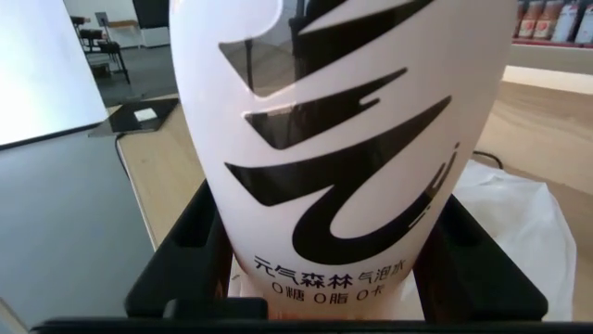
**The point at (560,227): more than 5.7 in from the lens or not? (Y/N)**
Y.

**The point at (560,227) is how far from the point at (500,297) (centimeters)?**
27.1 cm.

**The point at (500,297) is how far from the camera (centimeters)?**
6.6 cm.

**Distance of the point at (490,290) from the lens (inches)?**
2.7 in.

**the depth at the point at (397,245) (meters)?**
0.074 m.

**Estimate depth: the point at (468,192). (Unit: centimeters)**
34.9 cm.

